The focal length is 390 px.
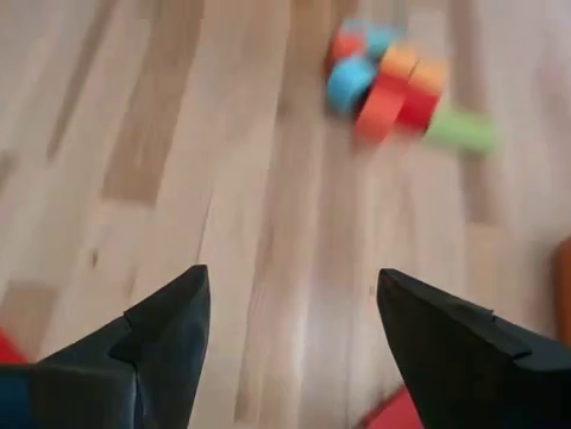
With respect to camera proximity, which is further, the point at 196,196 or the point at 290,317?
the point at 196,196

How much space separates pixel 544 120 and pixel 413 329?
42.2cm

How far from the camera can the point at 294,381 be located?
272 millimetres

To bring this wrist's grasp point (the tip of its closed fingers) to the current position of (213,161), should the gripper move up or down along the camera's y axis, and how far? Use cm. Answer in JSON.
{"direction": "up", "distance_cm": 6.5}

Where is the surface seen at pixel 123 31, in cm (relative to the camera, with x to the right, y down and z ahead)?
(-16.3, -18.3, 37.5)

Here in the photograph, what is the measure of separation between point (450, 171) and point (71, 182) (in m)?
0.334

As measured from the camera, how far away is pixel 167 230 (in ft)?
0.987

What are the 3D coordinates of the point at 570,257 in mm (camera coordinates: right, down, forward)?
(238, 36, 335)

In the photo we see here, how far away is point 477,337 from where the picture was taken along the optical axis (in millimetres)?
66

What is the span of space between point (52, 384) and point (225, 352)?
0.248 metres

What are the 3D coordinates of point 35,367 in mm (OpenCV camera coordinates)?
(-25, 15, 36)

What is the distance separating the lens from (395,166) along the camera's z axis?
36.0 centimetres

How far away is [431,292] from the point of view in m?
0.087

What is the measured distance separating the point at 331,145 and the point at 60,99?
25.0cm

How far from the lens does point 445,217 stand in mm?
347

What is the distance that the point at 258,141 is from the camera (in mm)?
348

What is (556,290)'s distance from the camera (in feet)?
1.101

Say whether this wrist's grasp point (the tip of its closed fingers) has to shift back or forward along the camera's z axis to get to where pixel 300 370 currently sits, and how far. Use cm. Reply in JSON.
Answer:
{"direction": "forward", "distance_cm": 16.7}

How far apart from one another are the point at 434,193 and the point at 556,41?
0.281 metres

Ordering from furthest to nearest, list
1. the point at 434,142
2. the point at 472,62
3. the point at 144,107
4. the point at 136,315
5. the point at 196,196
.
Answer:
the point at 472,62, the point at 434,142, the point at 144,107, the point at 196,196, the point at 136,315

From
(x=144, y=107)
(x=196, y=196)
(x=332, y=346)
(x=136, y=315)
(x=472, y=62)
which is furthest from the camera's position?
(x=472, y=62)

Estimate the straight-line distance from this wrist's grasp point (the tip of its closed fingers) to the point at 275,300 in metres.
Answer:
0.190

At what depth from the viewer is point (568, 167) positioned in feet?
1.288

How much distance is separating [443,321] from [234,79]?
0.343m

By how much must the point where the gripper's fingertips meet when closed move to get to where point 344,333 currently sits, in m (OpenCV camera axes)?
(0.040, 0.070, 0.183)

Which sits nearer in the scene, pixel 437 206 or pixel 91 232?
pixel 91 232

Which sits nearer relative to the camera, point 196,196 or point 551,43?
point 196,196
